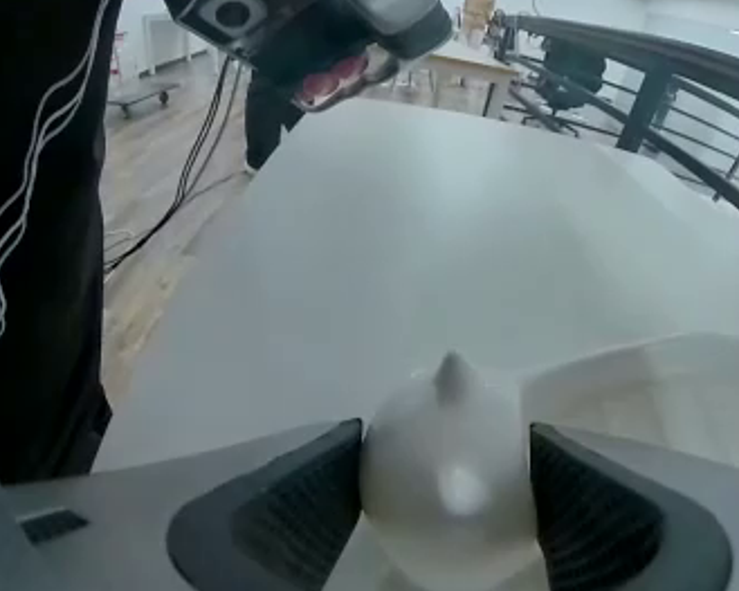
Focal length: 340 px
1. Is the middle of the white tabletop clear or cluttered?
The middle of the white tabletop is clear.
2. Straight-line distance, pixel (522, 466) to the spot at pixel (726, 394)? Answer in a sentence.
The spot at pixel (726, 394) lies at a distance from pixel (522, 466) of about 18.3 cm.
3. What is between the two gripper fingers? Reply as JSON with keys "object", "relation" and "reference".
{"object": "rounded white object with a pointed tip", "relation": "between", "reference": "gripper fingers"}
4. distance from camera to pixel (522, 466)? Answer in a sentence.
The depth at pixel (522, 466) is 9.4 cm.
5. Say the depth of the spot at pixel (726, 394). Answer in a sentence.
By my estimate, the spot at pixel (726, 394) is 14.1 cm from the camera.
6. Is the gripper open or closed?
Closed around an object
